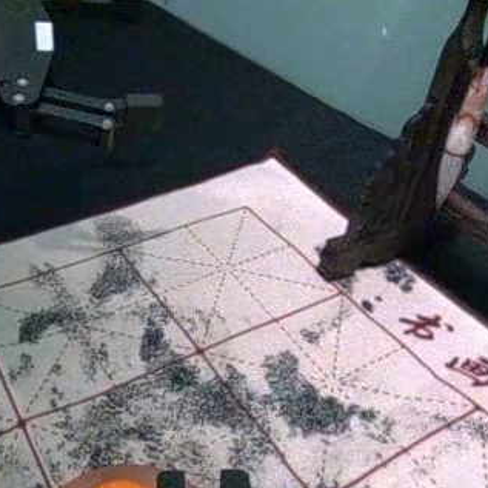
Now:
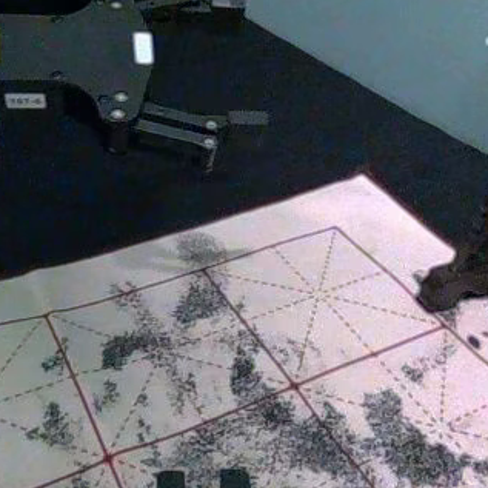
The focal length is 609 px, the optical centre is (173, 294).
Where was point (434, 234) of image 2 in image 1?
[335, 210]
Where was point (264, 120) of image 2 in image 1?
[158, 102]
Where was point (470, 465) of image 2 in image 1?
[357, 414]
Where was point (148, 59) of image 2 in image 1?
[49, 46]
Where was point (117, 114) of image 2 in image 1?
[18, 98]
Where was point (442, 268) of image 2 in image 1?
[337, 239]
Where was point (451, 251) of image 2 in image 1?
[346, 224]
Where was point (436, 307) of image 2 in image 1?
[333, 275]
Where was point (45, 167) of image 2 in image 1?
out of view
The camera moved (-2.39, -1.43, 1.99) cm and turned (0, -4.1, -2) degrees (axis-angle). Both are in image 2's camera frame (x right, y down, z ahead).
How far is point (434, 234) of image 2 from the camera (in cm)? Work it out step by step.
Match in image 1: (335, 210)
Lens distortion: small
Without the rotation = (335, 210) rotated by (0, 4.1, 2) degrees = (386, 215)
Disparity in x = 386 - 434 = -48 px
Pixels from centre = 386 - 173 = 213 px
Depth = (focal length * move right - pixels from centre * move ahead) / disparity = (609 * (-2.39) - 213 * 1.99) / (-48) = (-1455.51 - 423.87) / (-48) = -1879.38 / (-48) = 39.2 cm
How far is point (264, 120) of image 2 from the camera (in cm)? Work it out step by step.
Match in image 1: (158, 102)
Lens distortion: small
Without the rotation = (158, 102) rotated by (0, 4.1, 2) degrees = (208, 102)
Disparity in x = 208 - 264 = -56 px
Pixels from centre = 208 - 173 = 35 px
Depth = (focal length * move right - pixels from centre * move ahead) / disparity = (609 * (-2.39) - 35 * 1.99) / (-56) = (-1455.51 - 69.65) / (-56) = -1525.16 / (-56) = 27.2 cm
